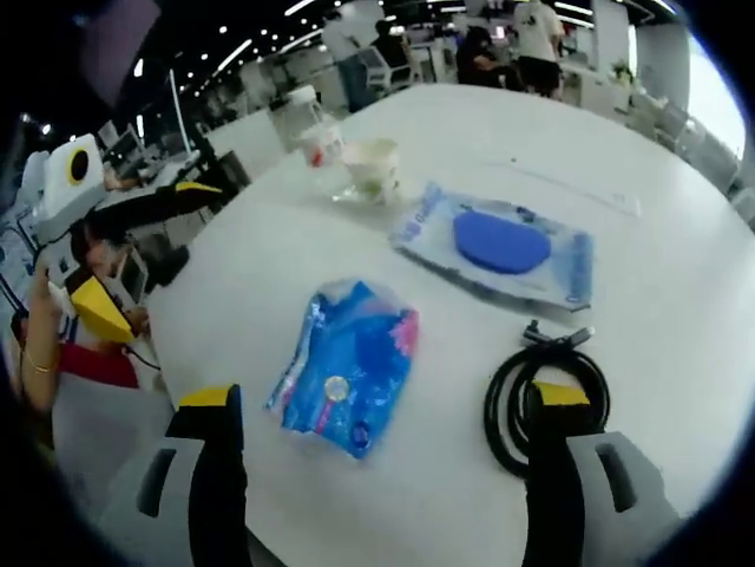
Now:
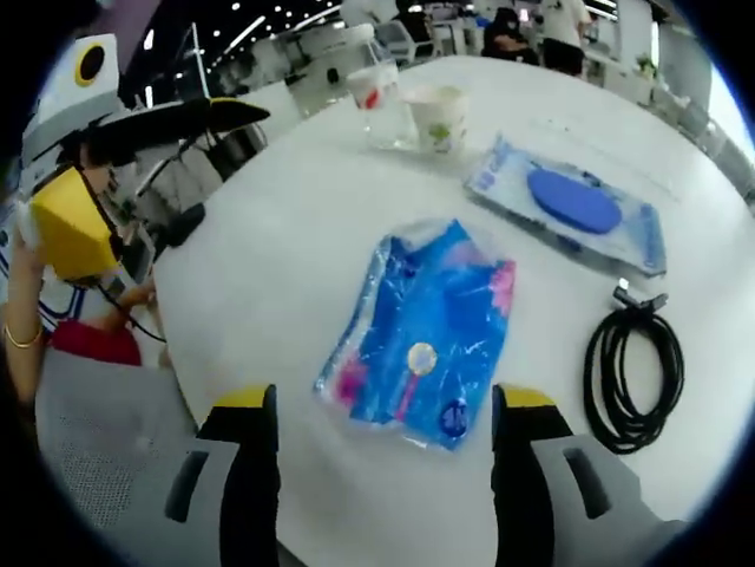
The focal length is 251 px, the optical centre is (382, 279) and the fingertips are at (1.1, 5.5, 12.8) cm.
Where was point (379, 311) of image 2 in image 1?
[311, 350]
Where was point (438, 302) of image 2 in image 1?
[350, 346]
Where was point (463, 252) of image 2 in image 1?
[370, 305]
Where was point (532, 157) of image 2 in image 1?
[463, 200]
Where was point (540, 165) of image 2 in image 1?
[471, 207]
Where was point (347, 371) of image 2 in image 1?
[288, 394]
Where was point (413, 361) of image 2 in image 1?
[329, 390]
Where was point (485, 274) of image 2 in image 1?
[390, 322]
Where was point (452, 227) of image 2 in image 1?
[357, 287]
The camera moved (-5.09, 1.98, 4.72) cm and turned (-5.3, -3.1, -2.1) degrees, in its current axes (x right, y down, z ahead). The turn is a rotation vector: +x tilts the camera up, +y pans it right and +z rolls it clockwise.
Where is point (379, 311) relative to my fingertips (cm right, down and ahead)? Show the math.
Match in image 1: (311, 350)
Lens distortion: too large to triangulate
Depth: about 17.3 cm
Right of the camera = (x - centre x) * depth / focal length = (379 - 382) * 17.3 / 251 = -0.2 cm
Down from the camera = (y - centre y) * depth / focal length = (311 - 279) * 17.3 / 251 = 2.2 cm
Offset = (right, down, depth) - fingertips = (-0.2, 2.2, 17.3) - (1.1, 5.5, 12.8) = (-1.3, -3.3, 4.5) cm
Between the fingers? no
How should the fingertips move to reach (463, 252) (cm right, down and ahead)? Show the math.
Match in image 1: (370, 305)
Lens distortion: small
With the camera's turn undone = (370, 305) rotated by (5.3, 3.1, 2.1) degrees = (383, 281)
Parallax in x = 383 - 463 = -80 px
Pixels from centre = 383 - 382 = 1 px
Depth = (focal length * move right - pixels from centre * move ahead) / parallax = (251 * (-5.09) - 1 * 4.72) / (-80) = (-1277.59 - 4.72) / (-80) = -1282.31 / (-80) = 16.0 cm
Right of the camera: about 5.4 cm
Down from the camera: about -1.8 cm
Offset = (right, down, depth) - fingertips = (5.4, -1.8, 16.0) - (1.1, 5.5, 12.8) = (4.3, -7.3, 3.2) cm
Between the fingers? no
